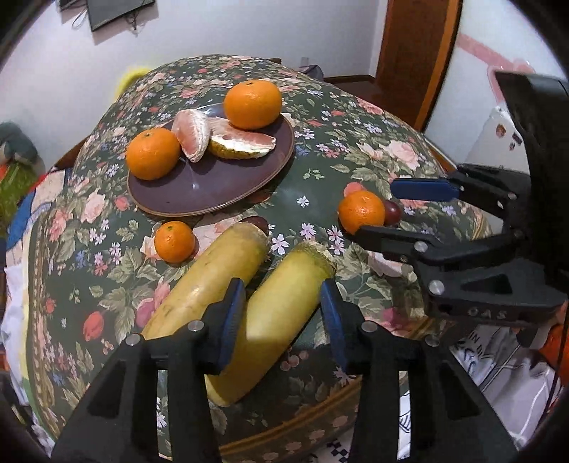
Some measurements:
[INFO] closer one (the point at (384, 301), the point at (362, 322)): the point at (362, 322)
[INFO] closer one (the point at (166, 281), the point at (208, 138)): the point at (166, 281)
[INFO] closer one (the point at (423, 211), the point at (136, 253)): the point at (136, 253)
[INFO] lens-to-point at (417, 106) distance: 1467 millimeters
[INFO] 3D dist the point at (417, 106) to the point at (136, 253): 2164 millimeters
